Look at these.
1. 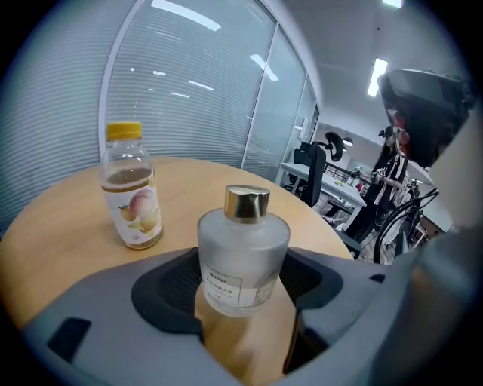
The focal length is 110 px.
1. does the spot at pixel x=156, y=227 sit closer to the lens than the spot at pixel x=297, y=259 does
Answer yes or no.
No.
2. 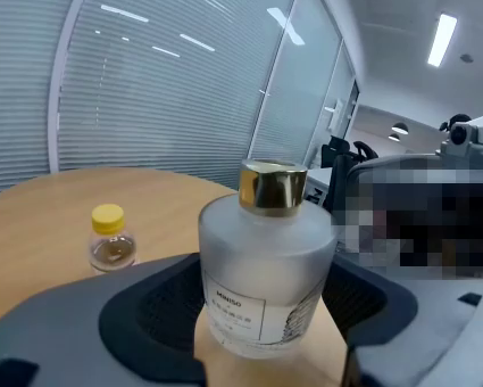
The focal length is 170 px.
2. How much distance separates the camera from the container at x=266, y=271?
5.8 cm.
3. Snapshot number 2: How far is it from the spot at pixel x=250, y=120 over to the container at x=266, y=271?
115.2 cm.
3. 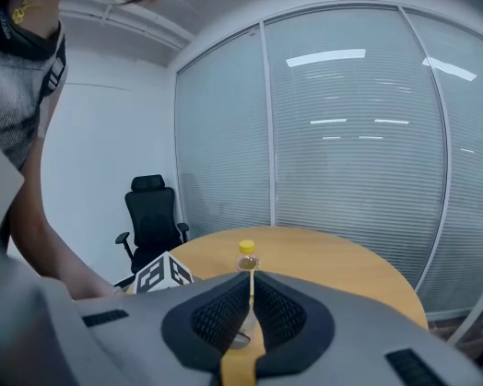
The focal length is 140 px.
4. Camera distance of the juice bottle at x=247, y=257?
33.2 cm.
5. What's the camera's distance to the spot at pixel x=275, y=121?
84.1 cm.
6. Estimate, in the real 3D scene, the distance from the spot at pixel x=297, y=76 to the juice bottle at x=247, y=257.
105.0 cm.
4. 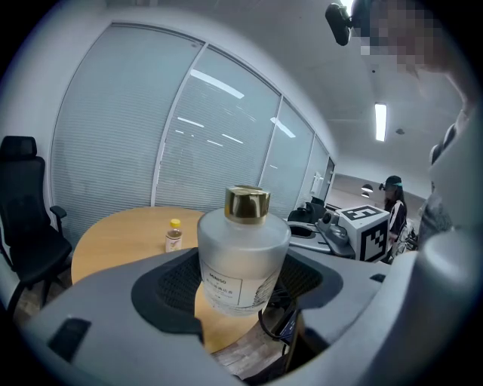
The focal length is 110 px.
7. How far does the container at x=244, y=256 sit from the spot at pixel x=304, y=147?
219.0 cm.
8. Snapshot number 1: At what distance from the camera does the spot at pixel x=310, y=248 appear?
21.0 cm.
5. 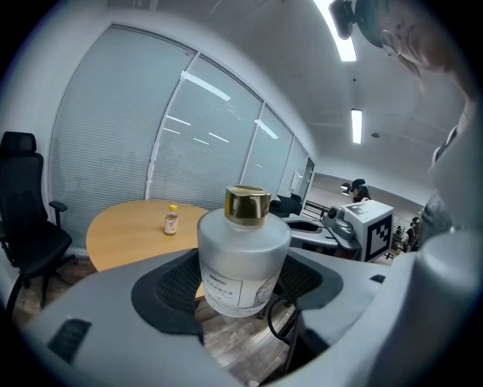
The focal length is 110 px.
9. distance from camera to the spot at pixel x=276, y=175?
212.6 cm.
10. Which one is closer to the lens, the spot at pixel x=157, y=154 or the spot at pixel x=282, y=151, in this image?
The spot at pixel x=157, y=154.
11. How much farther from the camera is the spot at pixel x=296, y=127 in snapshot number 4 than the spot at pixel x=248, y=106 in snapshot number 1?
64.1 cm.
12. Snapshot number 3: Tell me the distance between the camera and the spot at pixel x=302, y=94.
72.1 cm.
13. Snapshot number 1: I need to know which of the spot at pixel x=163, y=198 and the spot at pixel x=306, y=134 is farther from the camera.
The spot at pixel x=306, y=134.
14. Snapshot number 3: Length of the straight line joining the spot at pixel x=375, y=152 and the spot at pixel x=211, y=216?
132.3 cm.
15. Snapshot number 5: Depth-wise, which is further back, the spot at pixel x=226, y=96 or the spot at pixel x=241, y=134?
The spot at pixel x=241, y=134.
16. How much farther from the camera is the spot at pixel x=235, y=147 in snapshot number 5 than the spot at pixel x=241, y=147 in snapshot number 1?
31.5 cm.
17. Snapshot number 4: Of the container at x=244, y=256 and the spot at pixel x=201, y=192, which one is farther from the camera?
The spot at pixel x=201, y=192.
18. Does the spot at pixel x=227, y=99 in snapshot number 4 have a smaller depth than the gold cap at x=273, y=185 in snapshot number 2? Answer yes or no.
No.
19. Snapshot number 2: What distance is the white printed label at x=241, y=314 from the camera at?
6.9 cm.
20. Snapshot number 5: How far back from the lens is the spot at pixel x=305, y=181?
347.0 cm.
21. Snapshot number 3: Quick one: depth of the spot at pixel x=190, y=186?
143.0 cm.
